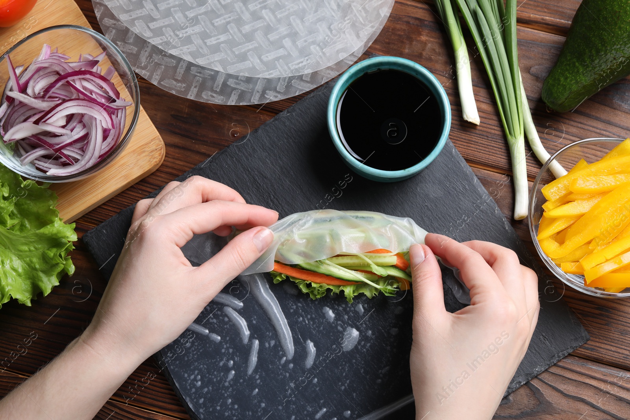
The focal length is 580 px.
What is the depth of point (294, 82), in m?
0.452
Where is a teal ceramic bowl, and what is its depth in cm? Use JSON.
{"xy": [388, 65], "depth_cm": 41.4}
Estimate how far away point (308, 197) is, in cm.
45.3
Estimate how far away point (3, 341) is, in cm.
44.9
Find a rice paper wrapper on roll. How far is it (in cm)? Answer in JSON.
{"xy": [336, 236], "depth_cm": 44.1}
